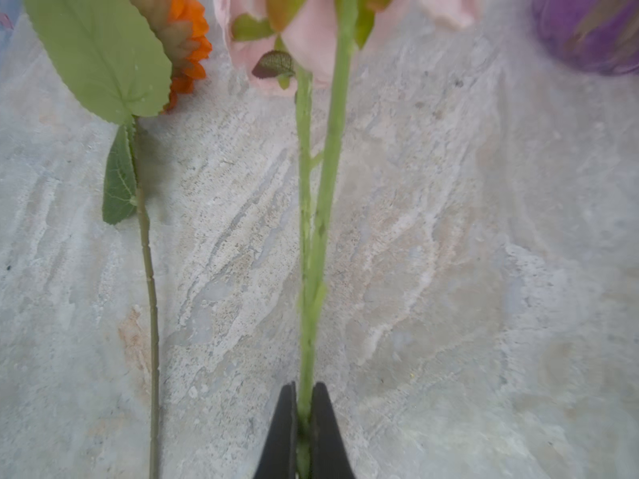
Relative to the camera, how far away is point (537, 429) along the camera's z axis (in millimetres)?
139

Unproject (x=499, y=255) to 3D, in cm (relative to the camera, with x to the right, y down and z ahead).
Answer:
(10.2, 0.9, 16.0)

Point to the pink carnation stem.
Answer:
[310,282]

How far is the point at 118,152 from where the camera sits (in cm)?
17.9

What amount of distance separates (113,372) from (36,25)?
197mm

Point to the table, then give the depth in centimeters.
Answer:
(463, 290), 15.7 centimeters

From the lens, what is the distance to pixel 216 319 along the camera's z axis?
16.6 cm

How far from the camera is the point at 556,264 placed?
6.16 inches

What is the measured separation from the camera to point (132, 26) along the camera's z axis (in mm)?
142

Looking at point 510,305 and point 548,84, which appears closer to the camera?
point 510,305

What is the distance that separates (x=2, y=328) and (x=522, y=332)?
0.344m

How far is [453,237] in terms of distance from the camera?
0.540 feet

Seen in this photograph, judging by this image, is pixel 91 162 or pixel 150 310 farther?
pixel 91 162

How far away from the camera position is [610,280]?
152mm

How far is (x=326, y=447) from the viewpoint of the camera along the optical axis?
65 mm

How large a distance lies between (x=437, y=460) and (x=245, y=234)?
0.159 metres

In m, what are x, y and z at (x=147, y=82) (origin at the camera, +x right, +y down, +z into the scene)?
(-0.104, -0.089, 0.157)

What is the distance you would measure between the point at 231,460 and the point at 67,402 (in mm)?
119

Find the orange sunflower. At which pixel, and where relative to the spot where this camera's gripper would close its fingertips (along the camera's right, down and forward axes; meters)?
(190, 45), offset (-0.085, -0.183, 0.096)
